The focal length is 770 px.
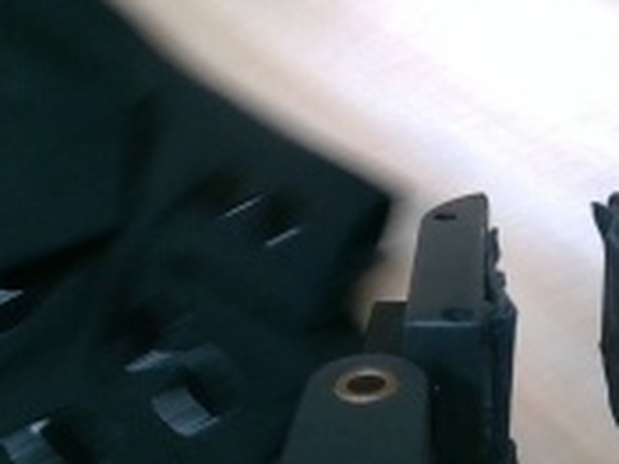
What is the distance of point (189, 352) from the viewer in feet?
0.52

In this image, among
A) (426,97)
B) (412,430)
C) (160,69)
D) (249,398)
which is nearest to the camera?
(412,430)

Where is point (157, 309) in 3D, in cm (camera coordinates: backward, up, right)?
(-16.4, -1.5, -2.9)

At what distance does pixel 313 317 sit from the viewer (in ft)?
0.51

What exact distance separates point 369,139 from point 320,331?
0.05 meters

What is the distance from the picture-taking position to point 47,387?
165 millimetres

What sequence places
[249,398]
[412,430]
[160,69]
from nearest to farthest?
[412,430] → [249,398] → [160,69]

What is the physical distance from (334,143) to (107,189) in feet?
0.16

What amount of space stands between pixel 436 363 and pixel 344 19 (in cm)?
13.6

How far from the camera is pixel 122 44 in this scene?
0.20 meters

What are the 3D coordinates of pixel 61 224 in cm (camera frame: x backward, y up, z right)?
(-17.8, 0.2, -5.1)

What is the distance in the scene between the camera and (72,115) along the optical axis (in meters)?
0.19

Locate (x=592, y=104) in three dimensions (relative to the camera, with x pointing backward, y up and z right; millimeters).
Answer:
(-160, 28, 62)

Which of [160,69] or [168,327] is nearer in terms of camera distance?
[168,327]

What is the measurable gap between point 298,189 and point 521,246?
0.05 m

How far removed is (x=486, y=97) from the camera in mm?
170

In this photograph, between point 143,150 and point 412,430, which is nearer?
point 412,430

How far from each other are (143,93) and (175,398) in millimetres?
74

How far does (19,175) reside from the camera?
18.8cm

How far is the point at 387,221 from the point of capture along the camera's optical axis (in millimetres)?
166

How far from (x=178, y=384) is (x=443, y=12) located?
0.10 meters

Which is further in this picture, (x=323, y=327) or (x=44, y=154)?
(x=44, y=154)

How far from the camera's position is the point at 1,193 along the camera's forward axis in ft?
0.62
